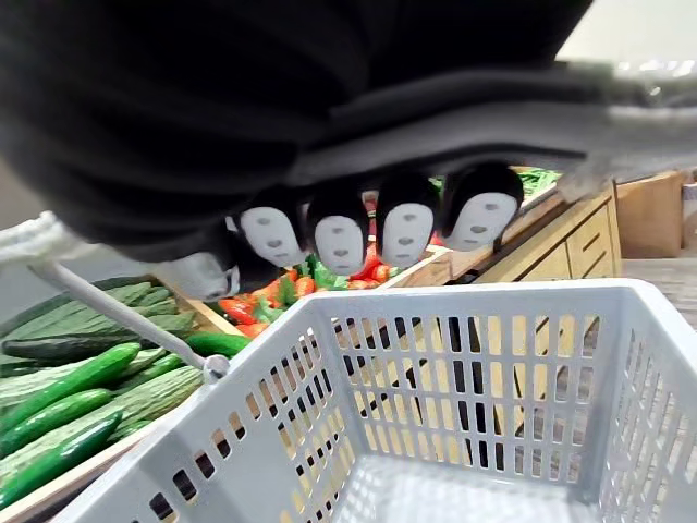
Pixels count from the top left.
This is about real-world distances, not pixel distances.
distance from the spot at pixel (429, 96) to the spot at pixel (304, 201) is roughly 4 cm
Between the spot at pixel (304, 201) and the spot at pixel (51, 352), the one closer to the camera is the spot at pixel (304, 201).
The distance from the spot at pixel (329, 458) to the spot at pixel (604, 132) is 31 cm.
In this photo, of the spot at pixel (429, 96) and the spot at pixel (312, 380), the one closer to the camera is the spot at pixel (429, 96).
